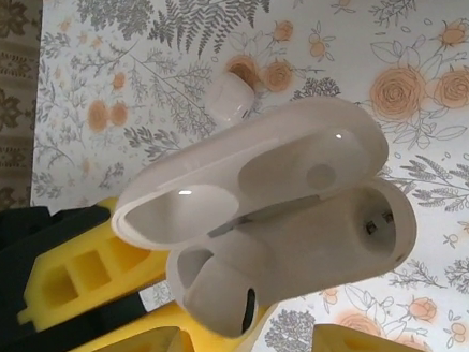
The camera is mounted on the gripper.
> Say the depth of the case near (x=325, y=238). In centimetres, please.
9.4 centimetres
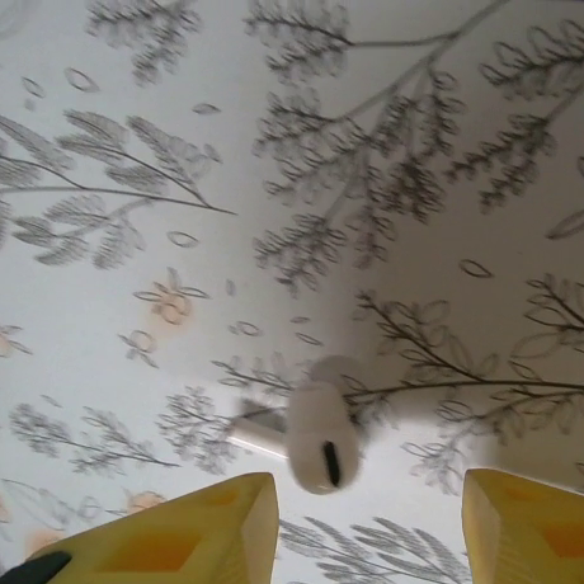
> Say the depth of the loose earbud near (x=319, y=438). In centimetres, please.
10.1 centimetres
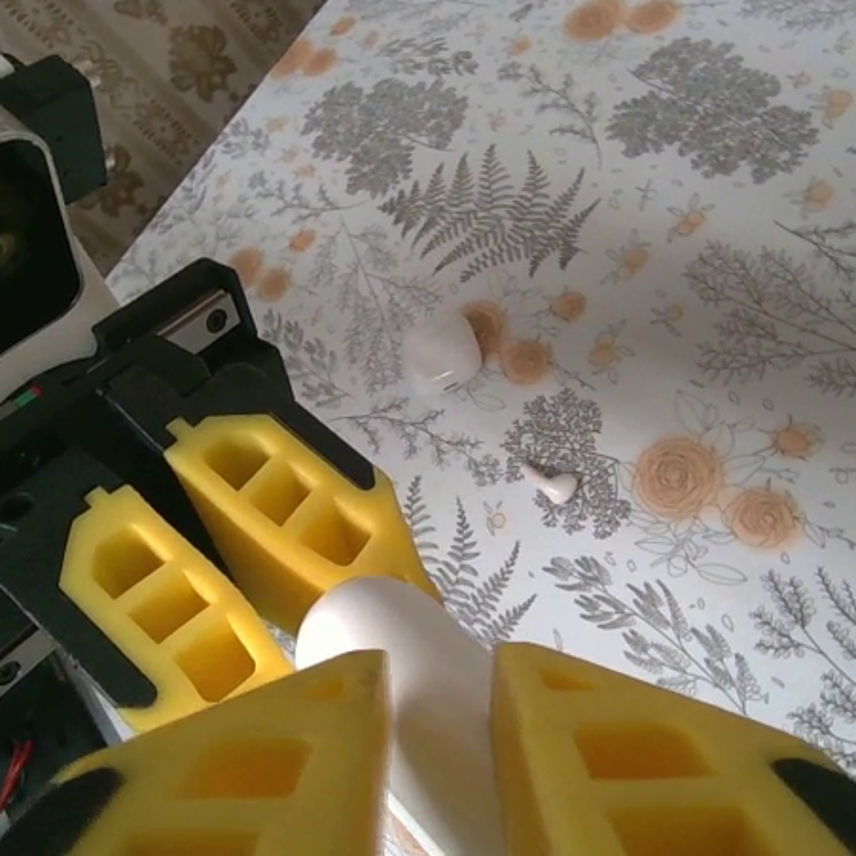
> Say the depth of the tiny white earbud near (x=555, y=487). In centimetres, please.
36.5 centimetres
